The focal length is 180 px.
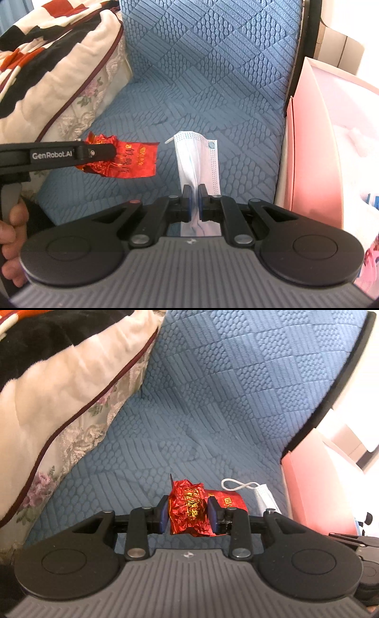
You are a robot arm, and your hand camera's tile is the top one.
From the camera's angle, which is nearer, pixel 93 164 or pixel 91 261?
pixel 91 261

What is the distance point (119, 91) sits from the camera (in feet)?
1.242

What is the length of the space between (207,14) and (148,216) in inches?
12.42

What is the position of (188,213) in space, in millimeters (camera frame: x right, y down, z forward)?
(-2, 37, 95)

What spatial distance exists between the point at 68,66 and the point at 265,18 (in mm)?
350

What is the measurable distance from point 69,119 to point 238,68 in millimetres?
339

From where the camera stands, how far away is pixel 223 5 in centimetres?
21.8

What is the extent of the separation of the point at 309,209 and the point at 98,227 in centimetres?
15.5

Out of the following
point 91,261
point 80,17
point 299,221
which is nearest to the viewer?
point 91,261

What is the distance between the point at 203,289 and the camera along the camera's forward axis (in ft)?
0.115

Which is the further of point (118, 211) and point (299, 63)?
point (299, 63)

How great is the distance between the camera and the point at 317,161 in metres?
0.132

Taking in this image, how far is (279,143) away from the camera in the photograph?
0.256m

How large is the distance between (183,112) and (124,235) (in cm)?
27.2

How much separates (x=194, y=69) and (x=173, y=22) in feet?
0.366

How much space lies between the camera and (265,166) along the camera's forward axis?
233mm

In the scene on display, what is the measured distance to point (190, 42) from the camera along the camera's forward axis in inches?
11.92

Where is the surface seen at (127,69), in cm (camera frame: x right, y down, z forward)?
(-15.5, -18.8, 37.4)

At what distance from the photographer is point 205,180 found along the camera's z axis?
0.160 metres

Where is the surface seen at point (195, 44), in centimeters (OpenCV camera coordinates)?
(0.7, -20.0, 30.0)

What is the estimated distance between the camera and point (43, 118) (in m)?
0.218

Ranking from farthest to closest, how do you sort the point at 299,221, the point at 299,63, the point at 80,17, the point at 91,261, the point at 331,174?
the point at 80,17
the point at 299,63
the point at 331,174
the point at 299,221
the point at 91,261

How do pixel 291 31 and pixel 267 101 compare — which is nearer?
pixel 291 31
